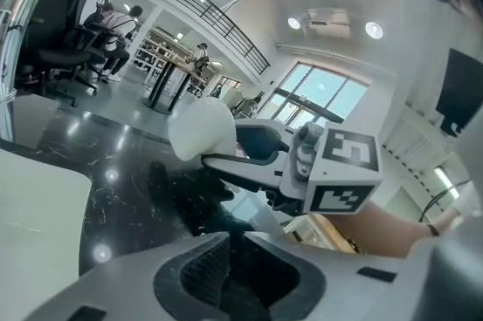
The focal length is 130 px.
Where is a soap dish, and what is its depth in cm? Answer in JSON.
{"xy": [201, 130], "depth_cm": 13.7}
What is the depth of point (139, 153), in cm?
15.4
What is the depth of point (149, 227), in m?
0.097
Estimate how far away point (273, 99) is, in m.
5.008
